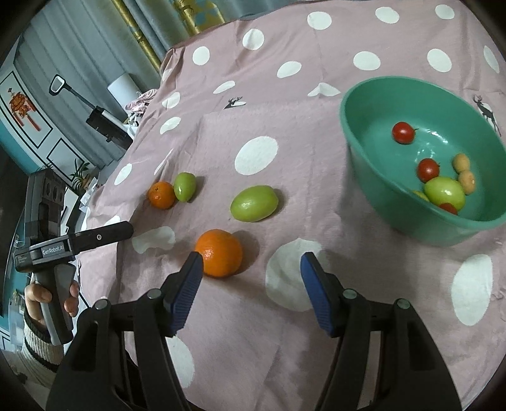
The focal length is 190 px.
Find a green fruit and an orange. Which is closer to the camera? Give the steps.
Green fruit: at (255, 203), depth: about 19.1 cm
Orange: at (220, 250), depth: about 16.5 cm
Depths: 16.5 < 19.1
Closer: orange
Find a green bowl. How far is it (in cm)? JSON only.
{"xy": [401, 100], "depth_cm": 17.1}
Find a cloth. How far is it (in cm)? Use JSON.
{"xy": [243, 110], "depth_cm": 31.8}
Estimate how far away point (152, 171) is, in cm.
37.0
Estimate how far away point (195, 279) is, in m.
0.10
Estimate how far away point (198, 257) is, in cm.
10.7
